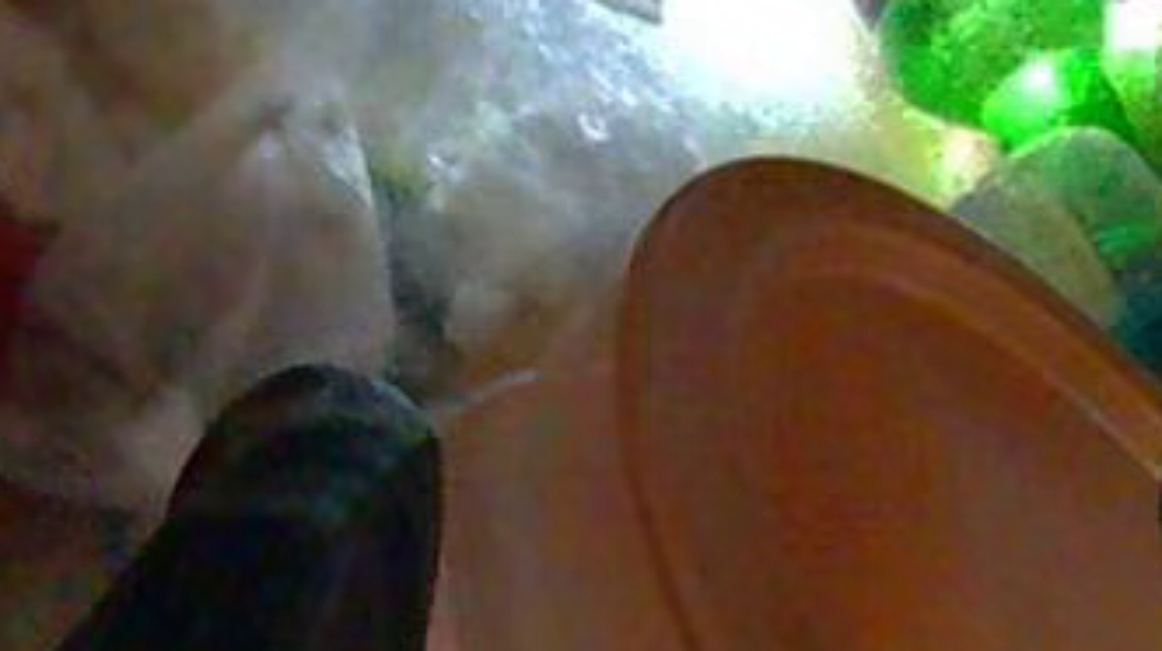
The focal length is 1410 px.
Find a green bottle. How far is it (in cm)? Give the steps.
Position in the image: (992, 33)
Edge pixels: (884, 22), (1107, 1)
Apparent size = √((1107 - 884)² + (22 - 1)²) = 224 px
True size ≈ 6.3 cm
Depth = focal length × true size / apparent size = 1410 × 6.3 / 224 = 39.7 cm
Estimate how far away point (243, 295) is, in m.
0.326
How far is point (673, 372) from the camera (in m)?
0.129
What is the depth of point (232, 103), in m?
0.336
